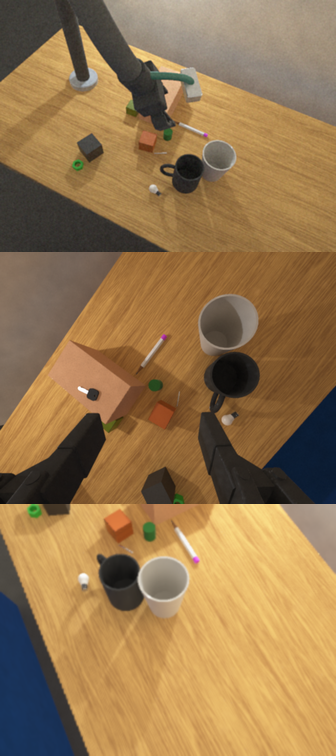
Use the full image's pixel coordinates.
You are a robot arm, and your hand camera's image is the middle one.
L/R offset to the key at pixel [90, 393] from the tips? left: 13.0 cm
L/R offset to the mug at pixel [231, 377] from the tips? right: 15.4 cm
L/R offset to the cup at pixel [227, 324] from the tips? right: 13.3 cm
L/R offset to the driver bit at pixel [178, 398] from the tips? right: 4.0 cm
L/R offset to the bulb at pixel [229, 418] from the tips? right: 14.1 cm
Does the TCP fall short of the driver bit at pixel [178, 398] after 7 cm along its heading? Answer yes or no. yes
